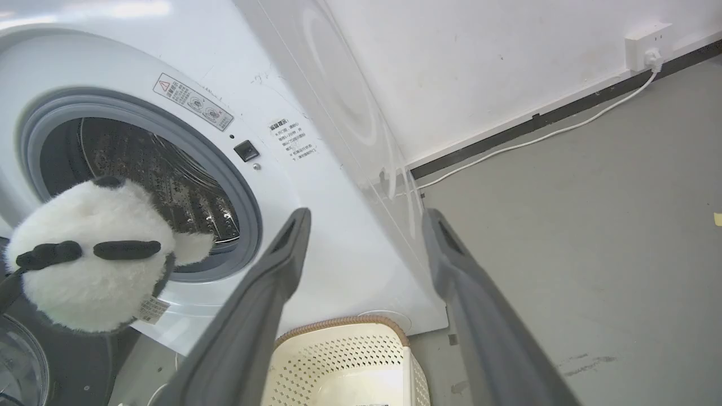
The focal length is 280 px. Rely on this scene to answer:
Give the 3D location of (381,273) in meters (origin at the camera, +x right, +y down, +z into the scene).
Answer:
(0.034, 0.112, 0.418)

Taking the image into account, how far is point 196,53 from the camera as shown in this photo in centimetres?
24.7

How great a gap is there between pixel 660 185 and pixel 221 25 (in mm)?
787

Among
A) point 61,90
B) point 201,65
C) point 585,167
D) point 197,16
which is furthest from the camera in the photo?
point 585,167

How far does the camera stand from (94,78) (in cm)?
28.4

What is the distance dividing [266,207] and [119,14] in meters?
0.242

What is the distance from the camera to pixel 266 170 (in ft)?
1.118

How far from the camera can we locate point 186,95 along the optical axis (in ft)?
0.953

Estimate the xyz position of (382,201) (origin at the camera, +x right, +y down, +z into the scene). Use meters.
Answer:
(0.035, 0.003, 0.414)

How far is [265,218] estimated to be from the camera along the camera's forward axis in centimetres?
39.2

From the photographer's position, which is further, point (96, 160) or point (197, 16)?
point (96, 160)

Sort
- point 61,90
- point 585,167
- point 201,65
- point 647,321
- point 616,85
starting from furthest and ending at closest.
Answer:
point 616,85 > point 585,167 > point 647,321 > point 61,90 > point 201,65

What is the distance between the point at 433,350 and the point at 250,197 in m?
0.436

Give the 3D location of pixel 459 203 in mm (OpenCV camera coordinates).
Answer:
(280, 12, 768)

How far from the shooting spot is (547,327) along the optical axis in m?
0.458

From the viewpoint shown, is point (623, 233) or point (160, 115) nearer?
point (160, 115)

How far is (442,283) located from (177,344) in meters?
0.740

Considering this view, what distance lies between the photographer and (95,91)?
29.2 centimetres

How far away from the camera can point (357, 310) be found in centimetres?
48.5

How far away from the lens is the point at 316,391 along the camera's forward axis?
56.1cm

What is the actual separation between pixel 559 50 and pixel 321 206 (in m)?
0.763

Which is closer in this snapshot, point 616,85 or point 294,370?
point 294,370

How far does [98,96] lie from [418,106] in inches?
27.18
